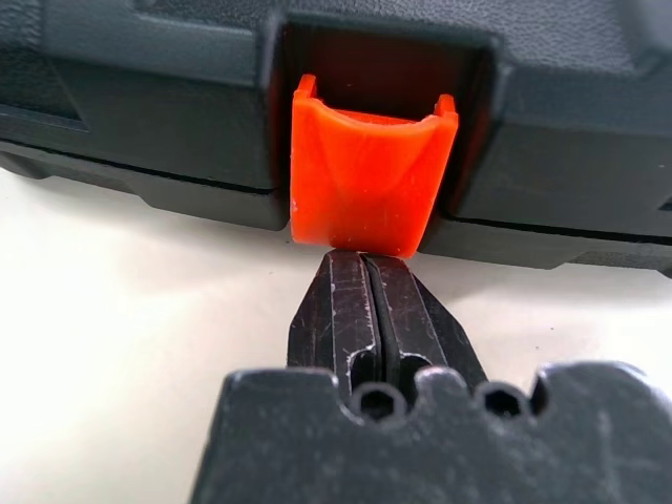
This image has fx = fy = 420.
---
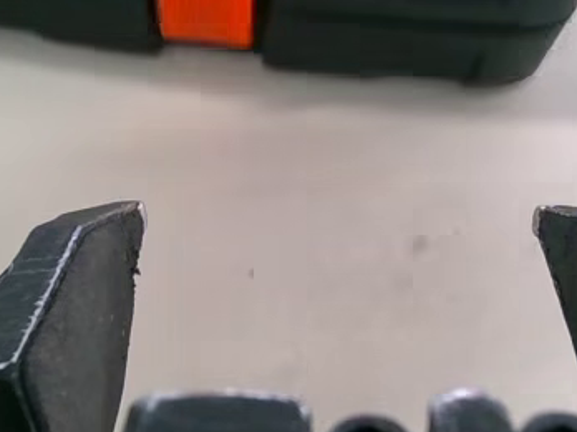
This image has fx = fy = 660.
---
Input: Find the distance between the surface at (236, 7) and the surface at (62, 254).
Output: 134 mm
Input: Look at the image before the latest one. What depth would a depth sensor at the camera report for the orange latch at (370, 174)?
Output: 68 mm
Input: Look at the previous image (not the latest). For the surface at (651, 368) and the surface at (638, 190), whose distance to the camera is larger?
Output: the surface at (651, 368)
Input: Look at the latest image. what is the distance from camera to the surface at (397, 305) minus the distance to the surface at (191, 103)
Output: -42 mm
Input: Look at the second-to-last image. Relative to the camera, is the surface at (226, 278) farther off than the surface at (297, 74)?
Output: yes
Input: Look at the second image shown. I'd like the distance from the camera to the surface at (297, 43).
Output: 204 mm
